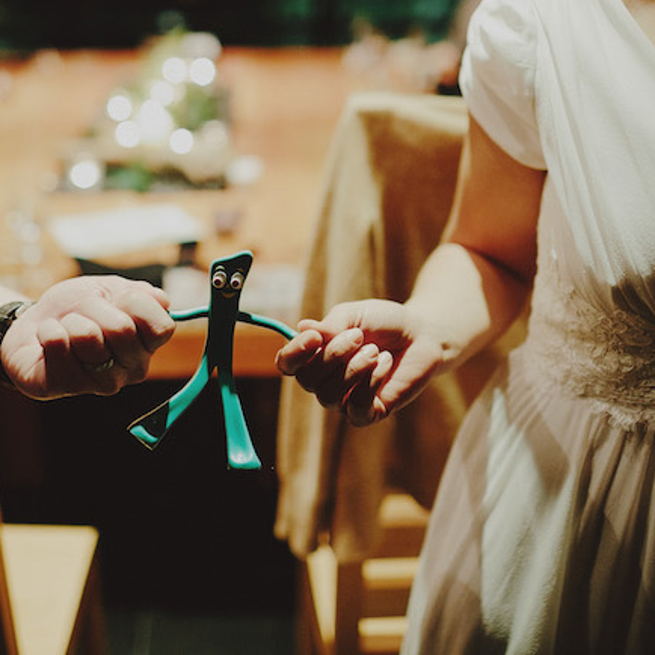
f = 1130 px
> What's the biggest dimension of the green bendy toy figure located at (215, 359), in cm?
roughly 15.2 cm
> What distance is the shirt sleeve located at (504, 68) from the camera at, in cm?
roughly 83.9 cm
